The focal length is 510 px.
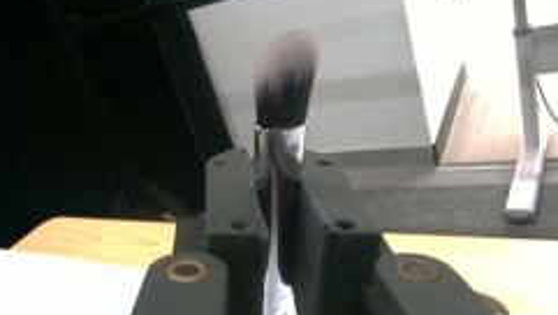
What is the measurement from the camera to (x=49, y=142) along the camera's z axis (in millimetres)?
1425

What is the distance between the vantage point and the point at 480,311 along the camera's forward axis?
0.065 m

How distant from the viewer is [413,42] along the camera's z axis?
5.190ft

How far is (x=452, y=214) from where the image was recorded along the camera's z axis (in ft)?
4.904

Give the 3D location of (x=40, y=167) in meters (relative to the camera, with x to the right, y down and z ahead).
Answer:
(-0.696, 0.030, 1.398)

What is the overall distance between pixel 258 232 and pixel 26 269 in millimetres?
514

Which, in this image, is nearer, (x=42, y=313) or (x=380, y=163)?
(x=42, y=313)

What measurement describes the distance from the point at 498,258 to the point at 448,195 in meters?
1.250

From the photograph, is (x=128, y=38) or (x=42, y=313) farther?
(x=128, y=38)

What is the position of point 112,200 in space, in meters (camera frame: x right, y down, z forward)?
(-0.554, 0.142, 1.615)

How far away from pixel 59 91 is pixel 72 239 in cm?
100.7

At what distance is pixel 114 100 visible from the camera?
56.80 inches

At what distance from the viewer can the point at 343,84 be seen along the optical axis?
5.684ft

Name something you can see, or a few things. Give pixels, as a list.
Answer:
- brush [283,77]

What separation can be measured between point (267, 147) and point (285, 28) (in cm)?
166.2

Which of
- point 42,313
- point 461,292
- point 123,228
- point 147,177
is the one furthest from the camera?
point 147,177

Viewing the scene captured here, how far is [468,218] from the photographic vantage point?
145.5 cm

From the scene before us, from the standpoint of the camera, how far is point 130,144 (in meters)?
1.513
